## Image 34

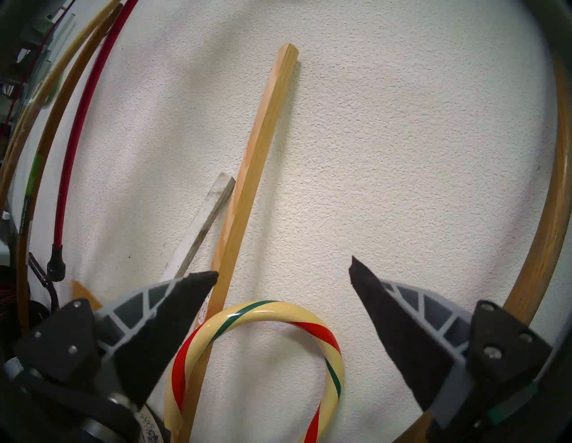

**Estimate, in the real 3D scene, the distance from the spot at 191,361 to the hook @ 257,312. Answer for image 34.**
0.084 metres

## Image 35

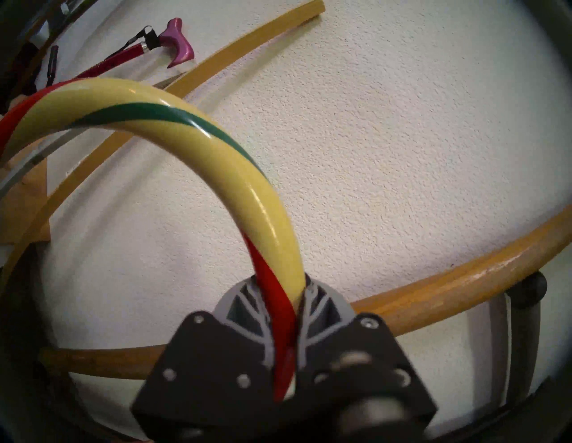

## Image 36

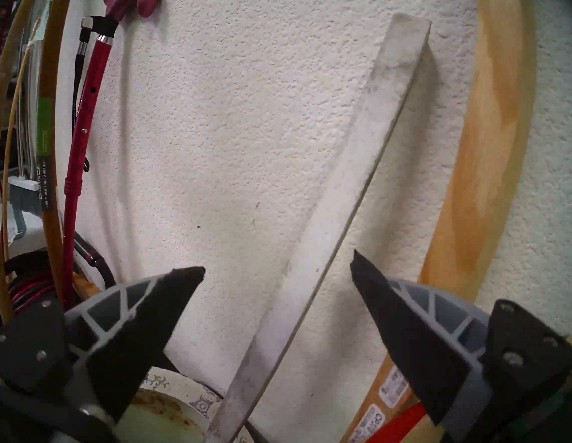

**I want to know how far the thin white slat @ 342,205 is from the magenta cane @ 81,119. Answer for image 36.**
0.315 metres

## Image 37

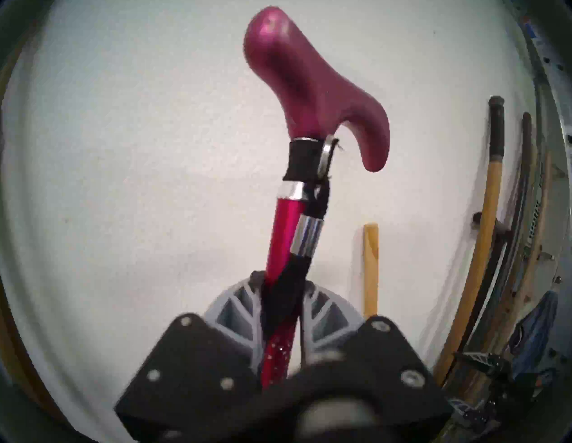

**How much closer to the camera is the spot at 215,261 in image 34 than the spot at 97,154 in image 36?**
0.106 metres

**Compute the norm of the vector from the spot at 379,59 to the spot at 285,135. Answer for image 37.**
0.203 metres

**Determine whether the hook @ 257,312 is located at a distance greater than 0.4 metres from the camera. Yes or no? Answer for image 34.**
no

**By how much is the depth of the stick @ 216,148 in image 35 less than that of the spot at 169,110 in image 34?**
0.240 metres

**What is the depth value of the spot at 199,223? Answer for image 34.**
0.264 metres

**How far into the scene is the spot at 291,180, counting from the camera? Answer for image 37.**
0.090 metres

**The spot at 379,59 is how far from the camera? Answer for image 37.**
0.298 metres

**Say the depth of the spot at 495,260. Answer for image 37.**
0.552 metres

